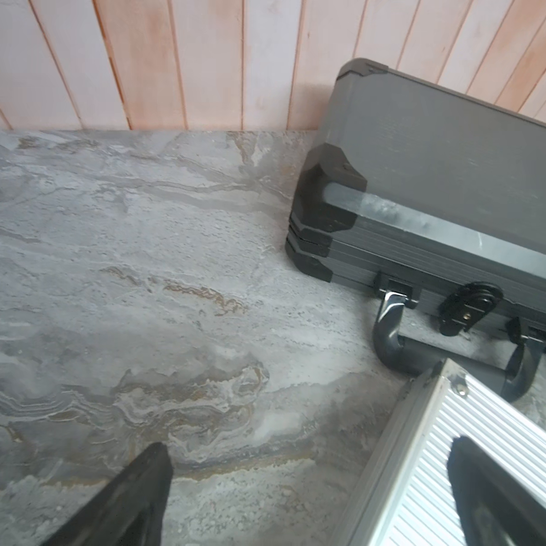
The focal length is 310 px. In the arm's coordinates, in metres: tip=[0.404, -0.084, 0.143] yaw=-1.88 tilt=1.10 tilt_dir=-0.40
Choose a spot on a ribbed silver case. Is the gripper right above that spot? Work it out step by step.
Ribbed silver case: pixel (401, 508)
Going straight down, the gripper lands at: (276, 484)
Offset right in the picture ≈ 0.057 m
Offset up in the picture ≈ -0.013 m
Picture right, in the arm's axes = (cos(yaw), sin(yaw)) = (cos(-1.88), sin(-1.88)) = (-0.304, -0.953)
Picture up, in the arm's axes = (-sin(yaw), cos(yaw)) = (0.953, -0.304)
Move = offset right * picture right + offset up * picture up = 0.057 * (-0.304, -0.953) + (-0.013) * (0.953, -0.304) = (-0.030, -0.050) m
Goal = tip + move = (0.404, -0.084) + (-0.030, -0.050) = (0.374, -0.134) m
Distance to move = sqrt((-0.030)^2 + (-0.050)^2) = 0.058 m
Lined up (within 0.02 m)? 0.058 >= 0.02, so no
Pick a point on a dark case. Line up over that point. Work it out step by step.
Dark case: pixel (462, 209)
Going straight down, the gripper lands at: (276, 484)
Offset right in the picture ≈ 0.112 m
Offset up in the picture ≈ 0.146 m
Picture right, in the arm's axes = (cos(yaw), sin(yaw)) = (cos(-1.88), sin(-1.88)) = (-0.304, -0.953)
Picture up, in the arm's axes = (-sin(yaw), cos(yaw)) = (0.953, -0.304)
Move = offset right * picture right + offset up * picture up = 0.112 * (-0.304, -0.953) + 0.146 * (0.953, -0.304) = (0.105, -0.151) m
Goal = tip + move = (0.404, -0.084) + (0.105, -0.151) = (0.509, -0.235) m
Distance to move = sqrt(0.105^2 + (-0.151)^2) = 0.184 m
Lined up before moving (within 0.02 m)? 0.184 >= 0.02, so no
